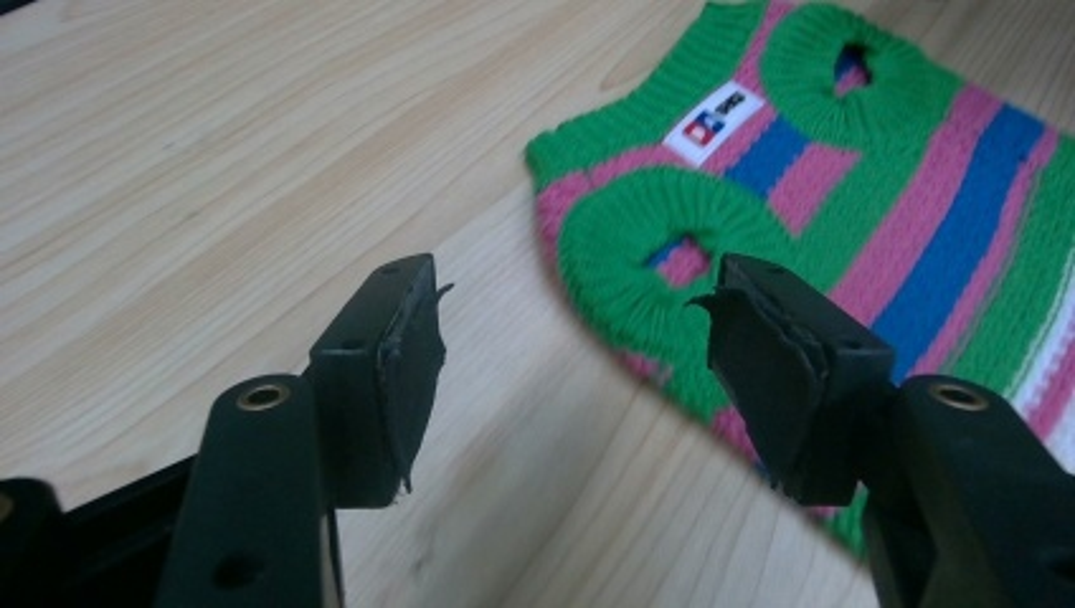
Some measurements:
If the knitted garment near column 804, row 150 must leave the photo by the nearest side, which way does it travel, right or left? Answer: right
Where would the knitted garment near column 804, row 150 land, bottom or top, once the image is given a quarter-turn counterclockwise? Answer: top
